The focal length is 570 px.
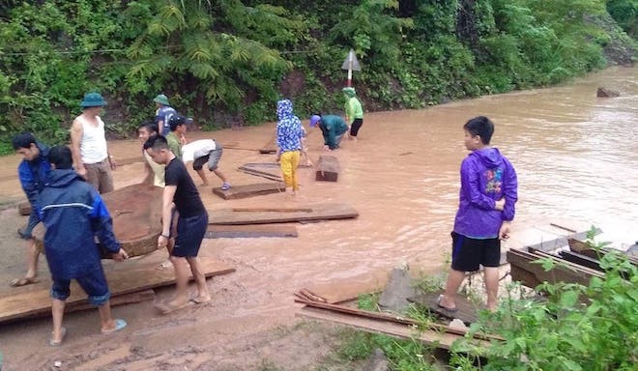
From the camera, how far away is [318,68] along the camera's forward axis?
17.8 meters

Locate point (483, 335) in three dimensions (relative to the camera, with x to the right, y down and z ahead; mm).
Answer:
(1144, 1043, 3971)

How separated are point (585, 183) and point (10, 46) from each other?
12203mm

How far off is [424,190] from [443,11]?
13.7 metres

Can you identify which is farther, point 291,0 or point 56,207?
point 291,0

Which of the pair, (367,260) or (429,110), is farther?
(429,110)

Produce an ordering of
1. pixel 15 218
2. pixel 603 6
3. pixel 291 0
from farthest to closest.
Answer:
pixel 603 6, pixel 291 0, pixel 15 218

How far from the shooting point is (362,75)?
18.2 meters

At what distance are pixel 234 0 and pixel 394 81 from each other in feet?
21.2

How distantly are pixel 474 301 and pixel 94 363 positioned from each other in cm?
331

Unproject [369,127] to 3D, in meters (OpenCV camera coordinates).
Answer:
(1.40, -1.61, 15.77)

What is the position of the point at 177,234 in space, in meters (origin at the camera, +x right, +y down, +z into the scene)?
(-1.33, 0.46, 5.37)

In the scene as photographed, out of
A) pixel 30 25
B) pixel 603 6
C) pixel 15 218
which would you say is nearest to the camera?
pixel 15 218

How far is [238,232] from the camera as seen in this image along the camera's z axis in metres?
7.55

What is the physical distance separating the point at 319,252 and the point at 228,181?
3.62m

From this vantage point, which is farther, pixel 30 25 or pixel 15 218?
pixel 30 25

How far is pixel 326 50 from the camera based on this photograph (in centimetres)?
1794

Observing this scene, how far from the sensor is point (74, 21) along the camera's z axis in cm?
1377

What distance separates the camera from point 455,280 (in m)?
4.92

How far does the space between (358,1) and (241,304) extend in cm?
1572

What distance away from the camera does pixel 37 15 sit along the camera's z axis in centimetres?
1333

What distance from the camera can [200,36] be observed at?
14.0 metres

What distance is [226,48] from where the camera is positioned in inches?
569
